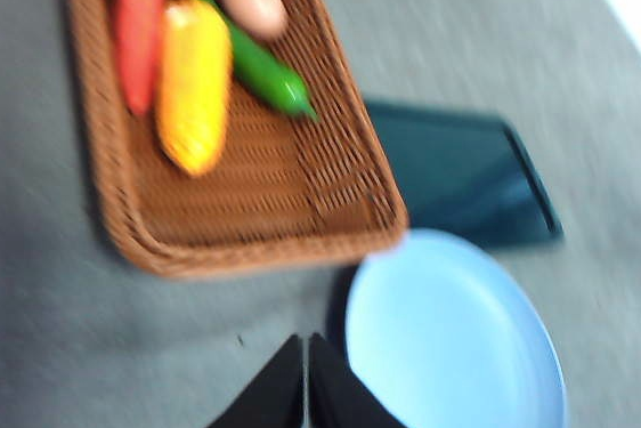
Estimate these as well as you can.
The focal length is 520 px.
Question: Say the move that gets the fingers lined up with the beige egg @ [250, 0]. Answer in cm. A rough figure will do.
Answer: Left 5 centimetres; up 9 centimetres

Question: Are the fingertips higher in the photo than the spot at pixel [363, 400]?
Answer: Yep

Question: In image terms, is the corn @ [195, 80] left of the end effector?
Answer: Yep

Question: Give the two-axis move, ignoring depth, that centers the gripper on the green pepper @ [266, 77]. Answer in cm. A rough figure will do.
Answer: Left 3 centimetres; up 4 centimetres

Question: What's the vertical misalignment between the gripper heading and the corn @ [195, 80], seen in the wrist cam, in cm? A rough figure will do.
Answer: Up 4 centimetres

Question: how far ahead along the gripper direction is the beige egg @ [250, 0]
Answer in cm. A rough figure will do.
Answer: 35 centimetres

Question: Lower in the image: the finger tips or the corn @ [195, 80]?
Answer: The finger tips

